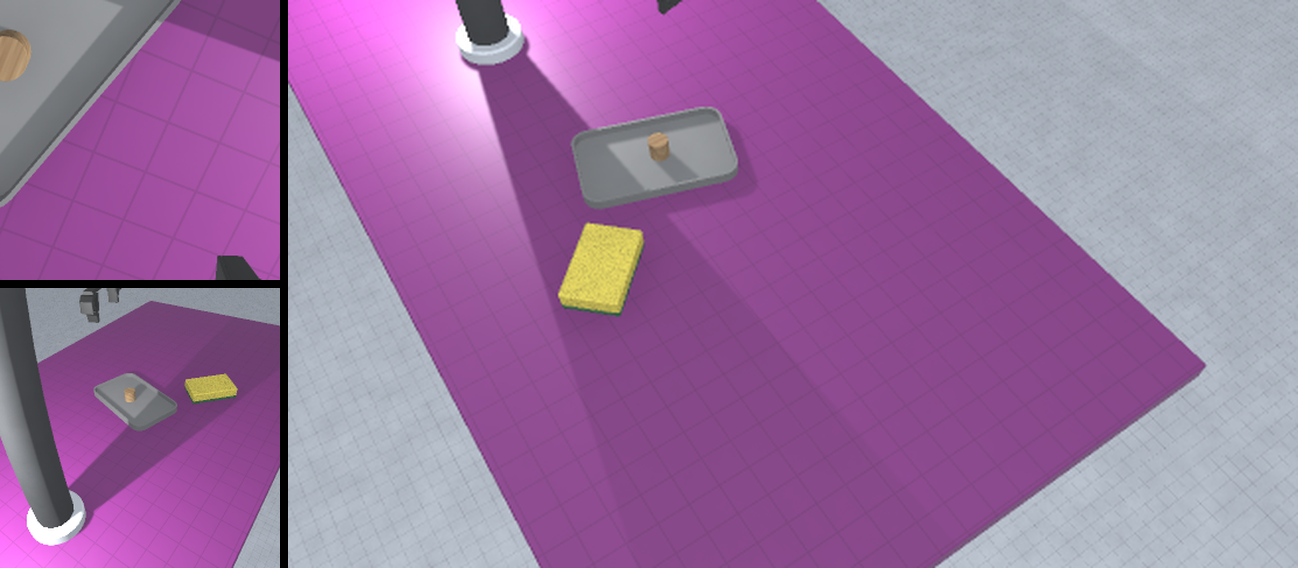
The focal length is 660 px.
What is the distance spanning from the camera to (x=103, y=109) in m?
0.402

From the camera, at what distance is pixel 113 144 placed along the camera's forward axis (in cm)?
40.9

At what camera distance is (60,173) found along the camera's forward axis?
16.24 inches

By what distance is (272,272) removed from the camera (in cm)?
44.6
